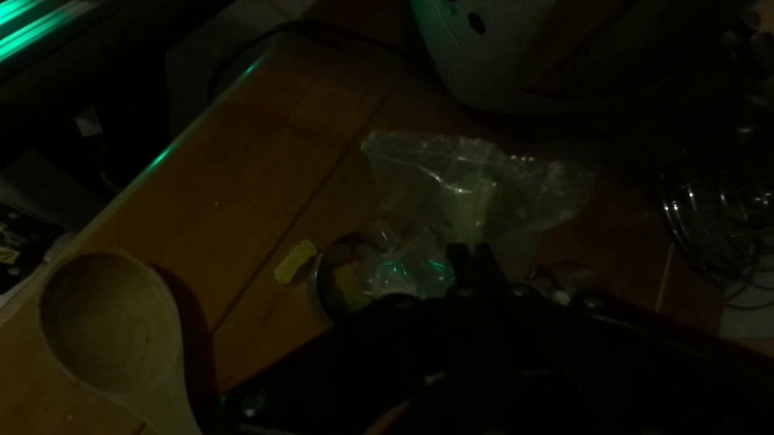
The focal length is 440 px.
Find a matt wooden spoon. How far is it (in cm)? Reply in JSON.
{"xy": [115, 328], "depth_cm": 21.9}
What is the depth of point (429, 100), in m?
0.353
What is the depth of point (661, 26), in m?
0.300
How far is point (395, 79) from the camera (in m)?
0.345
